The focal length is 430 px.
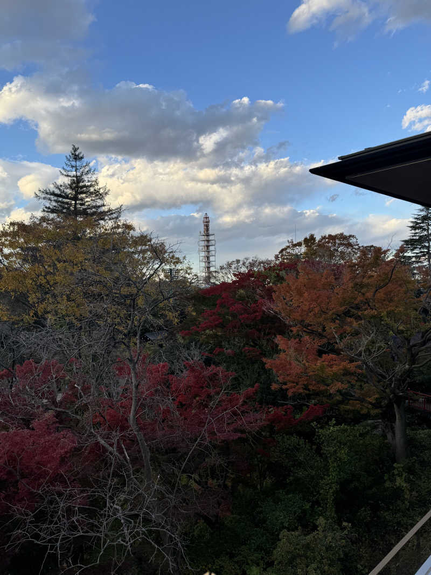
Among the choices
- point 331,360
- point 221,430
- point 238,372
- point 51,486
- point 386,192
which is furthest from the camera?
point 238,372

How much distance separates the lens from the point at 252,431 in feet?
27.0

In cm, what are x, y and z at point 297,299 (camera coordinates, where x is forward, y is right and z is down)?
(1090, 210, 32)

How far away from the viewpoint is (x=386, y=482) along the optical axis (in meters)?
10.4

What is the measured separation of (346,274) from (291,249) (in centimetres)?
1325

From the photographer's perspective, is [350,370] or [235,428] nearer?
[235,428]

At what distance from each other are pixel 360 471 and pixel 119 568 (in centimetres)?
579

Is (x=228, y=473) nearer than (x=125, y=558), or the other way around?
(x=125, y=558)

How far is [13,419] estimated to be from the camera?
886 cm

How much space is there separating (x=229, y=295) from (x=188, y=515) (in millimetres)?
7730

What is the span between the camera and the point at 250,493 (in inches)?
393

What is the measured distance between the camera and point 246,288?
49.6 feet

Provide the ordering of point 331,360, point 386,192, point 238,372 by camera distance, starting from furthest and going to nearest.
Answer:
point 238,372 > point 331,360 > point 386,192

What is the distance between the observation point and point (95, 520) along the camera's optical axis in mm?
6539

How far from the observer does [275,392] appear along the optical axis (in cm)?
1352

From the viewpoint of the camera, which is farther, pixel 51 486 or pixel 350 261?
pixel 350 261

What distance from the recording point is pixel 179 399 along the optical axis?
8.98 meters

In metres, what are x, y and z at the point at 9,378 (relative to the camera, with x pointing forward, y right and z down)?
(12.94, -6.24, 2.76)

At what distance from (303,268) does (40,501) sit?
797cm

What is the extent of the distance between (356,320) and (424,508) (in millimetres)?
5121

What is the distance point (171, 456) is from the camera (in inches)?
323

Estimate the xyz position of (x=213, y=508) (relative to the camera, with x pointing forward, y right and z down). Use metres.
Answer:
(7.88, -0.04, 4.08)

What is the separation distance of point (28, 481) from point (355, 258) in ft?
51.2
